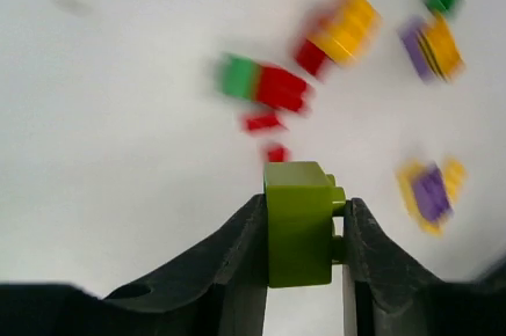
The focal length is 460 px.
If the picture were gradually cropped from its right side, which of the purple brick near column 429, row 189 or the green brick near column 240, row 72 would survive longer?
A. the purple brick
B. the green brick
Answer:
B
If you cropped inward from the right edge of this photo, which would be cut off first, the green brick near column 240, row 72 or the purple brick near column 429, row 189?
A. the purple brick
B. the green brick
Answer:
A
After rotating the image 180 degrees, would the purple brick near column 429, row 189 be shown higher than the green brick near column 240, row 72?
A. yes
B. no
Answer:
A
